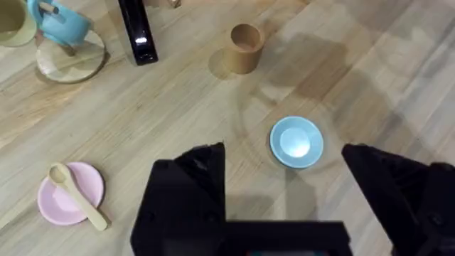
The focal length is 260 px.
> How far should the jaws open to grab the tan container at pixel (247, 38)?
0.051m or so.
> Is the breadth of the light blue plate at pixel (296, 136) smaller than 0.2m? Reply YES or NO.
YES.
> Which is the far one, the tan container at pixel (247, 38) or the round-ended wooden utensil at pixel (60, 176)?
The tan container, by depth.
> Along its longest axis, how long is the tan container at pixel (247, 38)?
Estimated 0.074m.
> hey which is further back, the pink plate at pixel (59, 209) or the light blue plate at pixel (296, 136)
My answer is the light blue plate.
